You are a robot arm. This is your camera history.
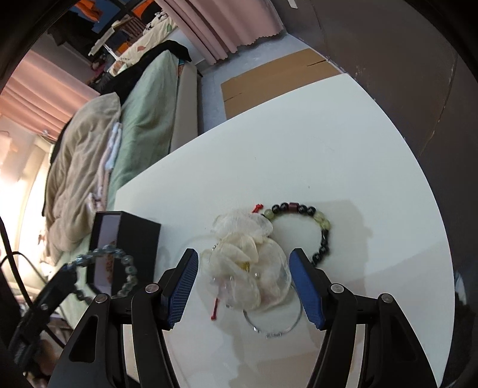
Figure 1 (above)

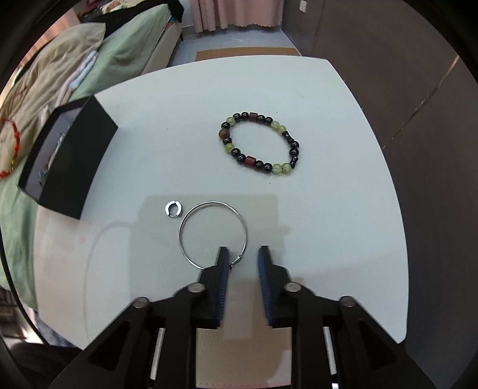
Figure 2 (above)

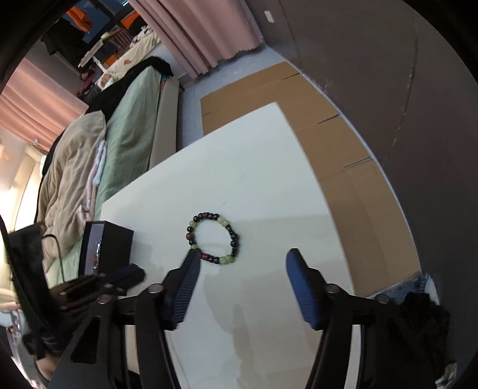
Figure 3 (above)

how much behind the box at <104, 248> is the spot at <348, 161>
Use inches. 14.9 inches.
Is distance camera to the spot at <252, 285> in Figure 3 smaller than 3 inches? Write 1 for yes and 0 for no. 0
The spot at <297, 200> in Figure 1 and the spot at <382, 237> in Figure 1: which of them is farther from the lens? The spot at <297, 200> in Figure 1.
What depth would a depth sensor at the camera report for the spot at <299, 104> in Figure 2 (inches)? 6.4 inches.
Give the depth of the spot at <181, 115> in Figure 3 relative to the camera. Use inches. 46.1 inches.
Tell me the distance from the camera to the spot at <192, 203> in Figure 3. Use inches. 9.3 inches.
